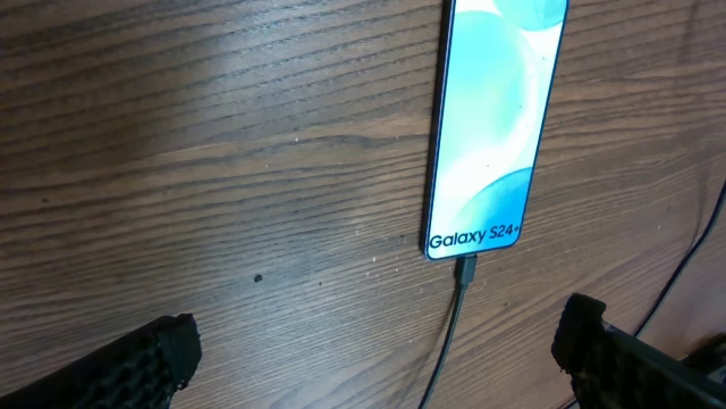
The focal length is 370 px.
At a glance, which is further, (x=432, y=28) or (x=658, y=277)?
(x=658, y=277)

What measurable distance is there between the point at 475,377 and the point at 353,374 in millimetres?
119

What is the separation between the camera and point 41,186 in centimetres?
14.9

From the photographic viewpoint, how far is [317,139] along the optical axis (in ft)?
0.607

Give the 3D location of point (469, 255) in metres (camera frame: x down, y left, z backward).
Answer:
(0.033, -0.071, -0.248)

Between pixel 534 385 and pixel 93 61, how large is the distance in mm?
410

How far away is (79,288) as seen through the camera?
0.551ft

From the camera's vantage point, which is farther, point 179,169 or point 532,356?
point 532,356

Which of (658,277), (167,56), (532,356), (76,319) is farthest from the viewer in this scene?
(658,277)

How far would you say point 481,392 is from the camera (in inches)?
12.63

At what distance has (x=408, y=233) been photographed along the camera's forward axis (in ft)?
0.748

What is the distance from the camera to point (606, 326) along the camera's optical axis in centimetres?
7.5

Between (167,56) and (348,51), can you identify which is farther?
(348,51)

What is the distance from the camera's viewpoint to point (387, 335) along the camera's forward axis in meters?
0.253

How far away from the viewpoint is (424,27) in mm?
185

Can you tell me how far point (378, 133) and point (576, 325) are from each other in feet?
0.449

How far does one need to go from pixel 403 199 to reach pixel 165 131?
0.418 ft

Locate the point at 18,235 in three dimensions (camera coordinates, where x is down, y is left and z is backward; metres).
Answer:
(0.012, 0.144, -0.152)

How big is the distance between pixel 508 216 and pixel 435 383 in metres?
0.143

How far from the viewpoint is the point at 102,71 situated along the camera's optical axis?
0.469 ft

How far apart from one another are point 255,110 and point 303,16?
47 millimetres

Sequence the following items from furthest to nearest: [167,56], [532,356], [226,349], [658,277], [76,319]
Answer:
[658,277], [532,356], [226,349], [76,319], [167,56]

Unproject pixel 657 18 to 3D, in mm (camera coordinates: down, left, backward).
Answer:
(-124, -194, -241)
